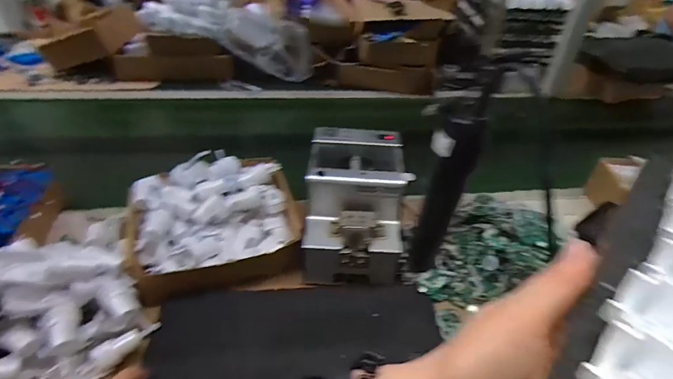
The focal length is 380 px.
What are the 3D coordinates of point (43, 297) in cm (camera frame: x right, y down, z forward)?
(-31.0, 11.4, 40.8)

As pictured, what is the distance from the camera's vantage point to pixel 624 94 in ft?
3.292

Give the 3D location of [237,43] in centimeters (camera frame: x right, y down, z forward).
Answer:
(-24.3, -35.8, 92.5)

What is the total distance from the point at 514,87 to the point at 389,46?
17.63 inches

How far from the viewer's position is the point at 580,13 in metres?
0.934

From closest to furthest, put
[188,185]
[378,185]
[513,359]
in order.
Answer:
[513,359] → [378,185] → [188,185]

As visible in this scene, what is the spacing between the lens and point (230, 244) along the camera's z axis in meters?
0.542

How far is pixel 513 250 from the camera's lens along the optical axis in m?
0.490

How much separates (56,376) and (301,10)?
95.9cm

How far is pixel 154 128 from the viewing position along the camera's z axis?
3.578 feet

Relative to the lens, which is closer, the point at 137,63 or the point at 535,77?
the point at 137,63

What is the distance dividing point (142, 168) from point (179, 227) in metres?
0.685

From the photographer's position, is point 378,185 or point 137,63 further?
point 137,63

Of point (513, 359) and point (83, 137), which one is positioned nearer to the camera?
point (513, 359)

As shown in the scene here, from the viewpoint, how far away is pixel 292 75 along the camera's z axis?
973 millimetres

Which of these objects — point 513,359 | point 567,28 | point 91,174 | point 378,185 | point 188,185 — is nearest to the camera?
point 513,359

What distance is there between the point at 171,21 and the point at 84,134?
383mm

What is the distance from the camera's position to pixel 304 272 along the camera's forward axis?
0.487 m

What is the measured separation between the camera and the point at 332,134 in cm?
54.5

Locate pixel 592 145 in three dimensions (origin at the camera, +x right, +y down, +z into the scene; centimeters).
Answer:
(94.3, -16.1, 135.4)

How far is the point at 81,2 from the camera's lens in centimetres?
204.8

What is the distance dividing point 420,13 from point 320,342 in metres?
0.883

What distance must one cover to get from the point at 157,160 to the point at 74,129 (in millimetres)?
210
